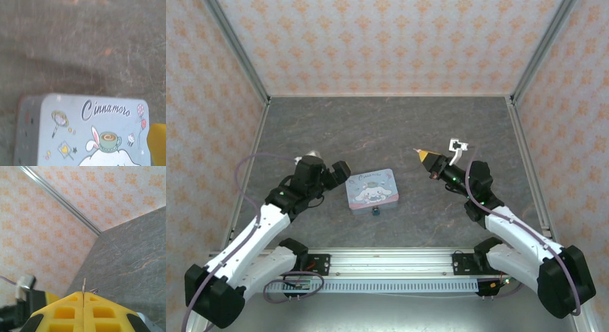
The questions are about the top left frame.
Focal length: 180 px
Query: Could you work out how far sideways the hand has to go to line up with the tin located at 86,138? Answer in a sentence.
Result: Seen from the wrist camera, the tin located at 86,138 is offset from the fingertips by 0.029 m right.
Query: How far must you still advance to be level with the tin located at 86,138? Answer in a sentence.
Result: Projected onto the approach axis, the distance from the fingertips to the tin located at 86,138 comes to 0.068 m.
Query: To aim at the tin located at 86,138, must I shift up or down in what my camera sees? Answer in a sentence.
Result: Aiming the end effector at the tin located at 86,138 requires, in the camera image, a move down.
